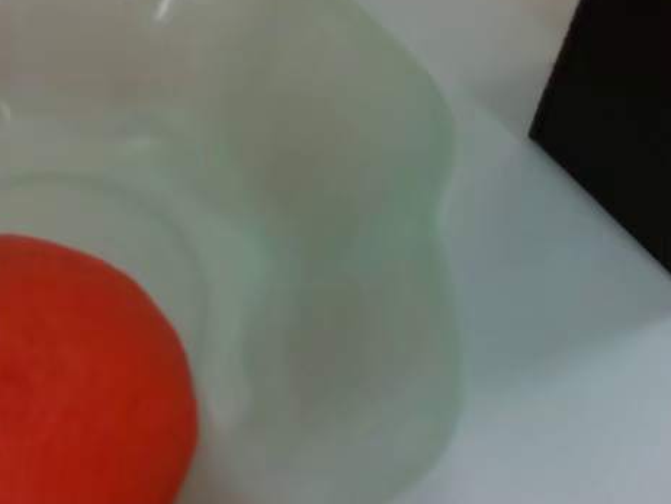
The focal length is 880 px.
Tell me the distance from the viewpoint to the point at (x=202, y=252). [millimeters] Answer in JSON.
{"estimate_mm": 249}

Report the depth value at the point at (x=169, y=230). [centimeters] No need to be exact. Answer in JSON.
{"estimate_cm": 25}

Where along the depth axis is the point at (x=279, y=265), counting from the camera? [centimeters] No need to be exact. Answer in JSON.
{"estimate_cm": 25}

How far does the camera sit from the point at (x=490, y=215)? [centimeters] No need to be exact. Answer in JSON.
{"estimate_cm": 26}

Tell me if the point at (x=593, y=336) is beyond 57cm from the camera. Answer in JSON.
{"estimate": false}

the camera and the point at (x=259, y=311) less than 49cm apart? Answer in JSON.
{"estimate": true}

